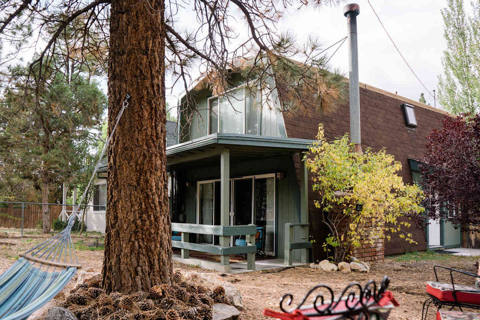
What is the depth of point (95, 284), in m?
3.598
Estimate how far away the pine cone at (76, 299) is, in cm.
326.2
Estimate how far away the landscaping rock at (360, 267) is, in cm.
713.7
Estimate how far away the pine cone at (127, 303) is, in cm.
310.4
